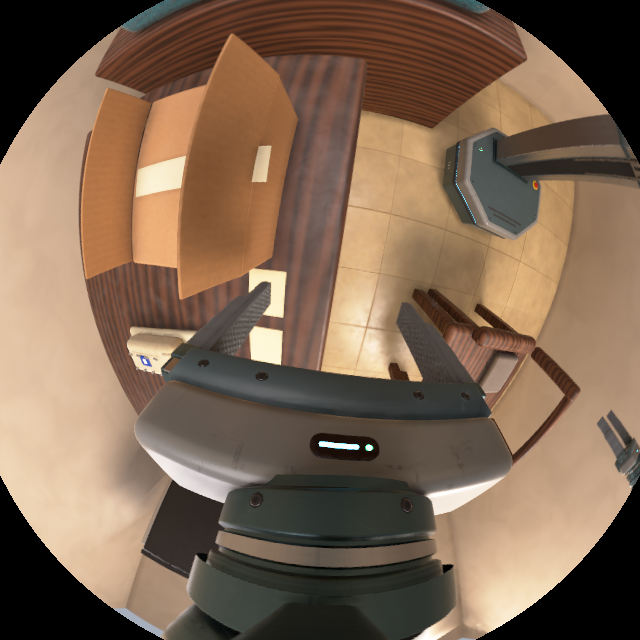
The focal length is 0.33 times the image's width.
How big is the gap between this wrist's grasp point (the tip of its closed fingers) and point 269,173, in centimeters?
18.9

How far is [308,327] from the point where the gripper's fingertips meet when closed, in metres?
0.215

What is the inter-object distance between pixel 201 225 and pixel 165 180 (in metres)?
0.137

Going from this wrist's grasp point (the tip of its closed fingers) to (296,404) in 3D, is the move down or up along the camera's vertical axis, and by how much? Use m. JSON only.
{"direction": "down", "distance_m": 0.043}

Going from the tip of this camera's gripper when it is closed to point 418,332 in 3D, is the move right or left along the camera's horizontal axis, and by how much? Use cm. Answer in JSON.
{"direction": "right", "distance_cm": 6.1}

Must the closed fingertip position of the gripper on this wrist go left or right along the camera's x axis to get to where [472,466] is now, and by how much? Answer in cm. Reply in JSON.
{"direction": "right", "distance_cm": 3.0}

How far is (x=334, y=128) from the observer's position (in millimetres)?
251

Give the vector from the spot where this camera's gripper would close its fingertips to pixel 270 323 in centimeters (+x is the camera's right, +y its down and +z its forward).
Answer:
(-11.4, 2.4, 21.2)

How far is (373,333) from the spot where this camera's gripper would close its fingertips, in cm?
111.2

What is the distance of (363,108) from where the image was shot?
26.75 inches

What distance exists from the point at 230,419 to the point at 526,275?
1.780m

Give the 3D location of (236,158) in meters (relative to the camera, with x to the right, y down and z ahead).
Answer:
(-0.077, -0.149, 0.148)

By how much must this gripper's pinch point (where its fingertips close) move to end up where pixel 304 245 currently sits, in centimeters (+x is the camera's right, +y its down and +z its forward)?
(-4.2, -10.9, 14.0)

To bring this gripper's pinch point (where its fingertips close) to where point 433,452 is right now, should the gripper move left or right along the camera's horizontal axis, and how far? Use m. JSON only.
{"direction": "right", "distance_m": 0.018}

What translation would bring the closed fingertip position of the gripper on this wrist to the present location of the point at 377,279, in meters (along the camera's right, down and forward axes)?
(0.297, -0.203, 0.916)

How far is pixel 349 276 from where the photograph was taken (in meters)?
1.129

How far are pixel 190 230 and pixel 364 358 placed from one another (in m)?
1.319

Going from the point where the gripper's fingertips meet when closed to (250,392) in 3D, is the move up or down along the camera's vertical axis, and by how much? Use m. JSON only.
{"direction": "down", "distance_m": 0.041}

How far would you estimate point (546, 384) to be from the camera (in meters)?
0.977

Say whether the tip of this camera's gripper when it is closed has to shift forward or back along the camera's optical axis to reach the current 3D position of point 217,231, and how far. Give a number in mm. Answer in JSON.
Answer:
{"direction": "back", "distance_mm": 37}
